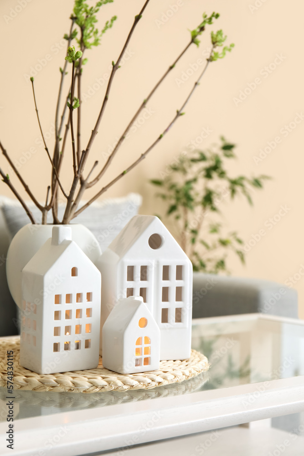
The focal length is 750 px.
sensor-to-tall white house candle holder at (x=59, y=307) distance = 91.4 cm
sensor-to-white ceramic vase distance = 99.4 cm
sensor-to-green houseplant at (x=204, y=204) distance = 232.6 cm
